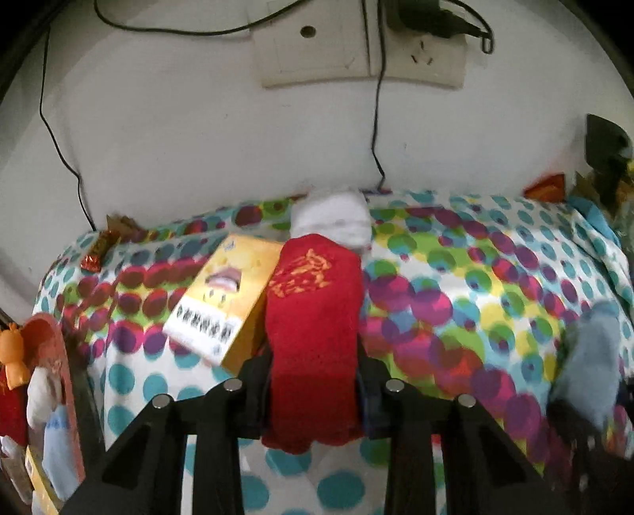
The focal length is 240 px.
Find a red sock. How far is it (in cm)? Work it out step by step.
Position in the image: (313, 317)
Opposite edges: (270, 343), (356, 344)
Apparent size = √((356 - 270)² + (344 - 343)²) = 86 px
Physical size ≈ 3.3 cm
Distance from the camera = focal length × physical size / apparent size = 240 × 3.3 / 86 = 9.2 cm
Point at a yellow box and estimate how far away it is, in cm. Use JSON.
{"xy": [226, 297], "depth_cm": 13.6}
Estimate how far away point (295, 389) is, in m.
0.076
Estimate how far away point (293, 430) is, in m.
0.070
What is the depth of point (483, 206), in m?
0.206
